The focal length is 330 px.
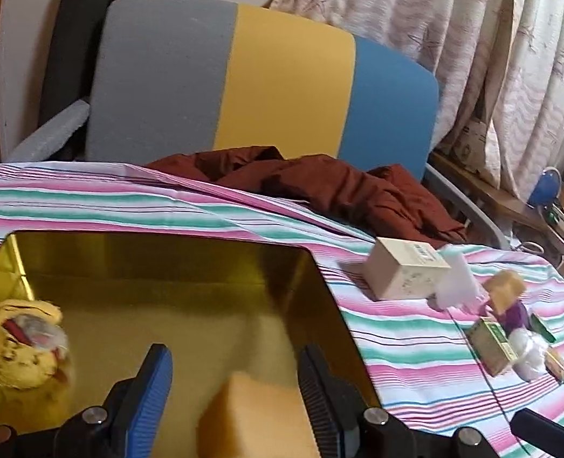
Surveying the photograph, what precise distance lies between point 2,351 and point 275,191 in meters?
0.427

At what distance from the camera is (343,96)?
0.967m

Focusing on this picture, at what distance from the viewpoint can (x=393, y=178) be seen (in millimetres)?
789

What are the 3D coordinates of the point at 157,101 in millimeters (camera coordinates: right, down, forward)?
(-337, -369, 839)

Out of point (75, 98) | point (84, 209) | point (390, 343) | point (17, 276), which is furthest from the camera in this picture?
point (75, 98)

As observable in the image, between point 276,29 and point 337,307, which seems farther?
point 276,29

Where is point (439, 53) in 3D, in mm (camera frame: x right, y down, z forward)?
(645, -702, 1078)

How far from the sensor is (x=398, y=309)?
35.2 centimetres

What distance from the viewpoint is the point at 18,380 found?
140mm

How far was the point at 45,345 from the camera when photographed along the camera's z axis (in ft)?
0.525

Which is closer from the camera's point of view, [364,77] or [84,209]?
[84,209]

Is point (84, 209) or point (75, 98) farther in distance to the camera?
point (75, 98)

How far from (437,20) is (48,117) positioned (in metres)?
1.436

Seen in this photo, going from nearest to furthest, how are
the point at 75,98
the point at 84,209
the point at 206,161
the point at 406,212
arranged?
the point at 84,209, the point at 406,212, the point at 206,161, the point at 75,98

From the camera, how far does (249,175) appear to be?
55.5 cm

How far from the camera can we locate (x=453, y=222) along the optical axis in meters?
0.559

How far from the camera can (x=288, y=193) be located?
502 mm

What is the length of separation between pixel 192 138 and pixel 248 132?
0.528 ft

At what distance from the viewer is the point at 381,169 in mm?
830

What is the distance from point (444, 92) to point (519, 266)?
829mm

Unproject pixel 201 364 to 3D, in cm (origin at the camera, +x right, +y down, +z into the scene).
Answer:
(-5.9, 10.3, 23.1)

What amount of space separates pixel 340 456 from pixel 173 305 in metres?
0.235

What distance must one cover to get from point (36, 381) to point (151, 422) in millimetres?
141
